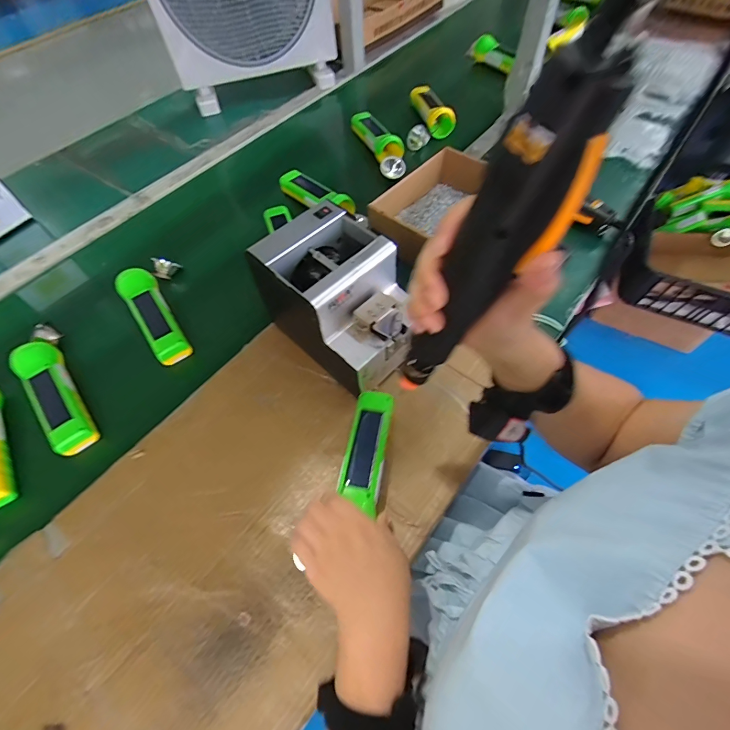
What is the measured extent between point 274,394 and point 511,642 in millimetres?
367

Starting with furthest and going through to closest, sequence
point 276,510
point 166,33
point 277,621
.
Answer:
1. point 166,33
2. point 276,510
3. point 277,621

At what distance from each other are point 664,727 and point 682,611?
4.9cm

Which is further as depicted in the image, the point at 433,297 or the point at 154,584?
the point at 154,584

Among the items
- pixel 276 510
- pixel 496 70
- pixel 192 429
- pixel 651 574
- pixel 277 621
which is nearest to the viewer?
pixel 651 574

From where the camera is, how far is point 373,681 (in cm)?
27.0

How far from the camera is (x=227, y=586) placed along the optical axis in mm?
390

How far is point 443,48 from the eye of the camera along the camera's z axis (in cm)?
96.8

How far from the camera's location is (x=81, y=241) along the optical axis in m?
0.683

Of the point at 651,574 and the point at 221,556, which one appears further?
the point at 221,556

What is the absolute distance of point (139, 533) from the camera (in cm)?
41.2

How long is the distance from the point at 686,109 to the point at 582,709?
1149mm

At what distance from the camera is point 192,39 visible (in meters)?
0.792

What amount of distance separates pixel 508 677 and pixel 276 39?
112.7 centimetres

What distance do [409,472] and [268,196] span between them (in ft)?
3.236

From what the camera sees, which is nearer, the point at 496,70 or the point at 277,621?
the point at 277,621

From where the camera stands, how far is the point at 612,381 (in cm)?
37.1

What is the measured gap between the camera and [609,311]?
3.880 ft

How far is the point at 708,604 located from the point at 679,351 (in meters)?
1.371

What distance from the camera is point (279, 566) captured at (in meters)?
0.398

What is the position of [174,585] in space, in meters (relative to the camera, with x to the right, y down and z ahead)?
(-0.194, 0.224, 0.389)

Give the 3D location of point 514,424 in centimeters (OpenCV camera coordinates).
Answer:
(13.1, 5.2, 33.4)

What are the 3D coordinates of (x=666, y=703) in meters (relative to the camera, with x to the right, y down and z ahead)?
(0.131, 0.147, 0.166)
